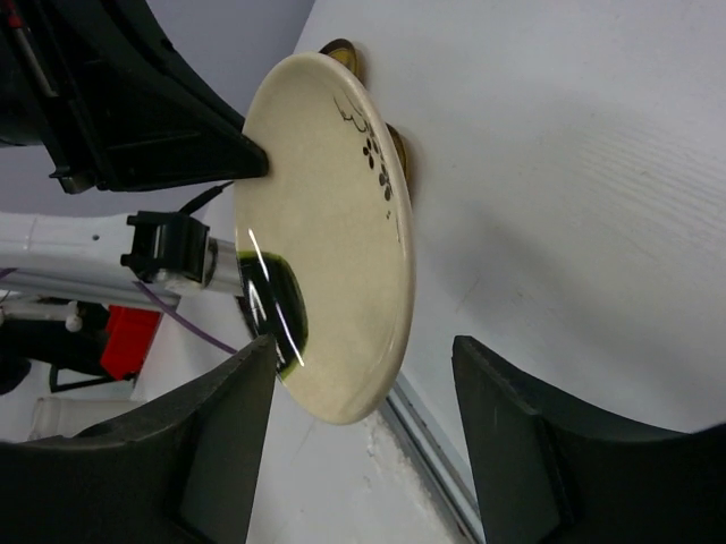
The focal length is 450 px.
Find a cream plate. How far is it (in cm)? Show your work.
Pixel: (323, 226)
Opposite edges: (312, 54), (335, 423)
Apparent span = sqrt((335 - 312)^2 + (423 - 54)^2) = 370 px
Real span ≈ 14.5 cm
Distance from the camera = focal length * real span / apparent span = 450 * 14.5 / 370 = 17.6 cm
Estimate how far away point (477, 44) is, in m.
0.379
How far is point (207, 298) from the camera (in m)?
0.748
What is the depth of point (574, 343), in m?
0.268
